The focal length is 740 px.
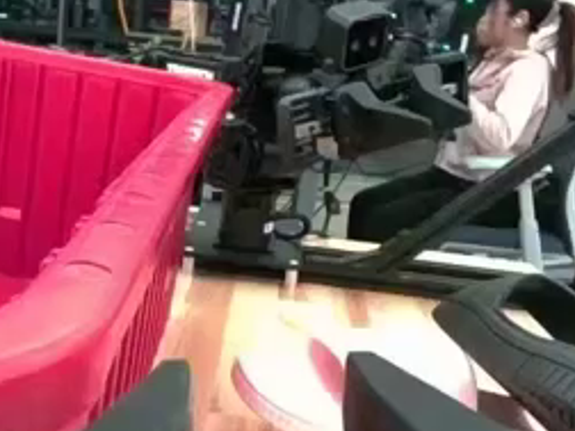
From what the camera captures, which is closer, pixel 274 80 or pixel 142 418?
pixel 142 418

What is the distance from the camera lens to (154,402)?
0.276 feet

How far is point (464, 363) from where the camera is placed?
0.416 metres

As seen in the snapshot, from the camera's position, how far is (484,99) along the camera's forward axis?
243.8 cm

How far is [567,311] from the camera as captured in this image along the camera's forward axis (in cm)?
42.6

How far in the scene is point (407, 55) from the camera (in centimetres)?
65.2

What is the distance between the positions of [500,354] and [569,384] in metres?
0.049

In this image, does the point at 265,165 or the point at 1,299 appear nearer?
the point at 1,299

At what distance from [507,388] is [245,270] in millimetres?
463

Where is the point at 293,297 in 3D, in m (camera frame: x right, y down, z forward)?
(0.004, 0.082, 0.740)

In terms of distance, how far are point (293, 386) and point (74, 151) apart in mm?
327

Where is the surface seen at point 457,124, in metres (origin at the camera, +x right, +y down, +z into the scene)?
(0.132, -0.071, 0.607)

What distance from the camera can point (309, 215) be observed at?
0.855 m

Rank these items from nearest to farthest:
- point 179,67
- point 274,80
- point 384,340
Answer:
point 384,340, point 274,80, point 179,67

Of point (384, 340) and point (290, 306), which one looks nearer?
point (384, 340)

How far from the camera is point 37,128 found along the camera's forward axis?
2.030 feet

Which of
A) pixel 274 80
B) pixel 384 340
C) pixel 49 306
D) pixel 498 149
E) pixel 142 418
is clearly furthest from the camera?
pixel 498 149

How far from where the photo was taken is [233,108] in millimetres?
741

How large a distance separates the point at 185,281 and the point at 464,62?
332 mm

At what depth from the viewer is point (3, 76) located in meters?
0.608

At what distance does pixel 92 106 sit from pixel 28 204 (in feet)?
0.344

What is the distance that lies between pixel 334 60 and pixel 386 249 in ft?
0.773

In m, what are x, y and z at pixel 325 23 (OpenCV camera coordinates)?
(0.030, -0.166, 0.660)
